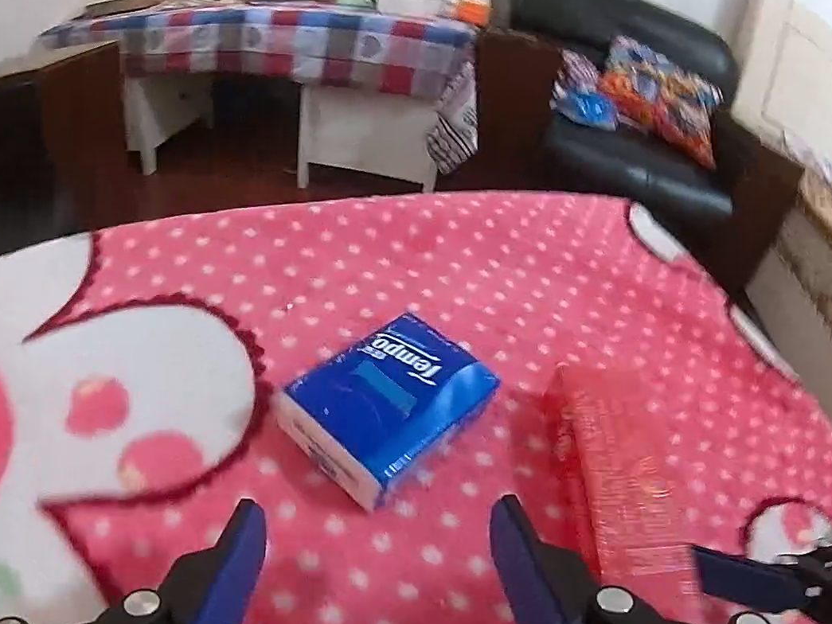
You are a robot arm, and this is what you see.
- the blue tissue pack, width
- 5.0 centimeters.
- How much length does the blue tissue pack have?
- 7.3 centimeters.
